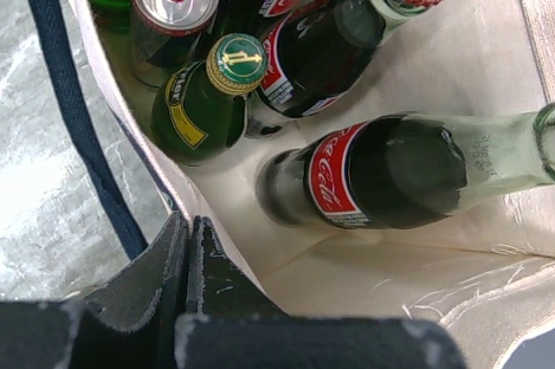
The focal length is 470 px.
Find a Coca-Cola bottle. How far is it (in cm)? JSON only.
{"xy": [323, 46], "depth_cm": 23.6}
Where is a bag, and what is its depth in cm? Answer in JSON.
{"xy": [499, 273], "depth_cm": 19.1}
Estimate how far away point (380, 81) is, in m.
0.297
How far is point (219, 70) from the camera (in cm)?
21.6
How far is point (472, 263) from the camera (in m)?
0.210
